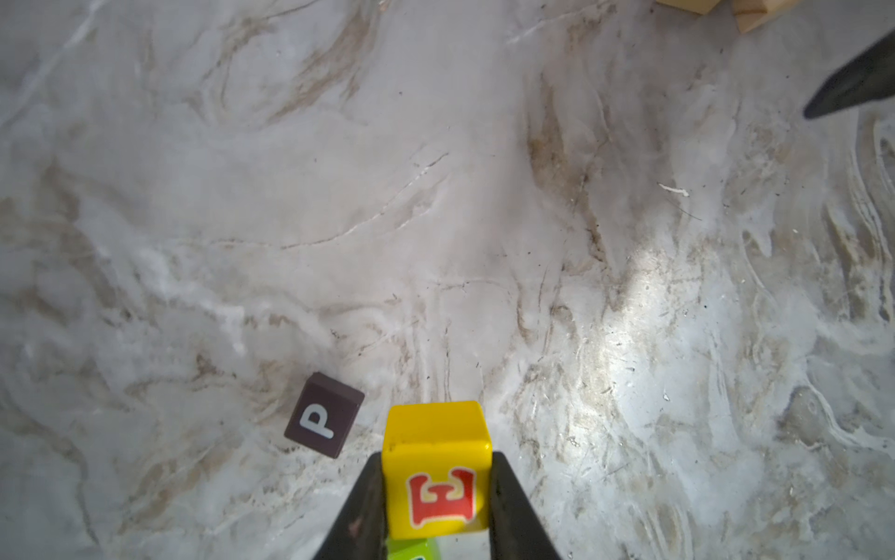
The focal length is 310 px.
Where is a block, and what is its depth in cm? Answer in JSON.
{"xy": [436, 446], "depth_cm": 8.3}
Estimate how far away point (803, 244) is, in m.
0.184
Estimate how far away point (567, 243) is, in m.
0.175
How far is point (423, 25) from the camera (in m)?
0.164
